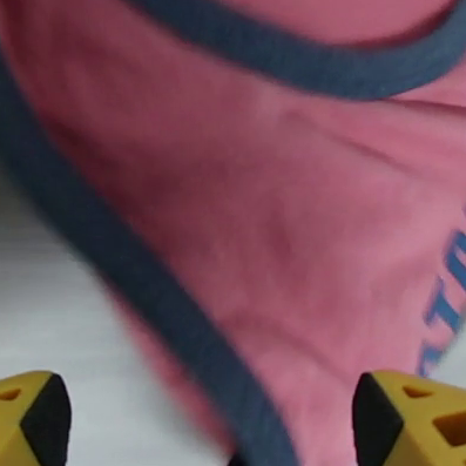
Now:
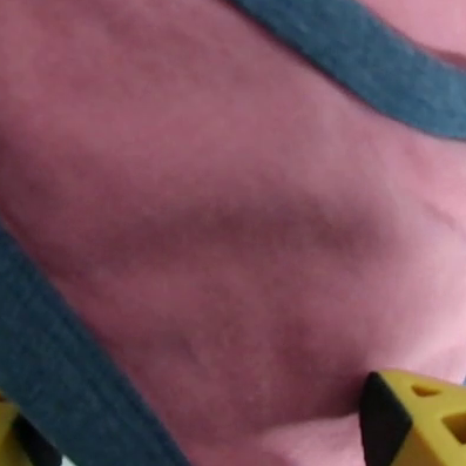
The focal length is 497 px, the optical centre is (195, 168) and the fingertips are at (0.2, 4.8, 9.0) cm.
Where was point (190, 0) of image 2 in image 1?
[167, 48]
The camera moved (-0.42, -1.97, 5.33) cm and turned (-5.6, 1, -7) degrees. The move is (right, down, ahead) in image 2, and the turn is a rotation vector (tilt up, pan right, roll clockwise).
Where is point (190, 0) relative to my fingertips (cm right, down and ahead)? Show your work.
Same point in image 1: (167, 48)
Lens distortion: small
Corrected for the turn = (167, 48) rotated by (5.6, -1, 7) degrees = (176, -8)
Disparity in x = 176 - 190 = -14 px
Pixels from centre = 176 - 195 = -19 px
Depth = (focal length × move right - pixels from centre × move ahead) / disparity = (497 × (-0.42) - (-19) × 5.33) / (-14) = (-208.74 - (-101.27)) / (-14) = -107.47 / (-14) = 7.7 cm
Right of the camera = (x - centre x) × depth / focal length = (190 - 195) × 7.7 / 497 = -0.1 cm
Down from the camera = (y - centre y) × depth / focal length = (0 - 168) × 7.7 / 497 = -2.6 cm
Offset = (right, down, depth) - fingertips = (-0.1, -2.6, 7.7) - (0.2, 4.8, 9.0) = (-0.3, -7.4, -1.3) cm
Between the fingers? no
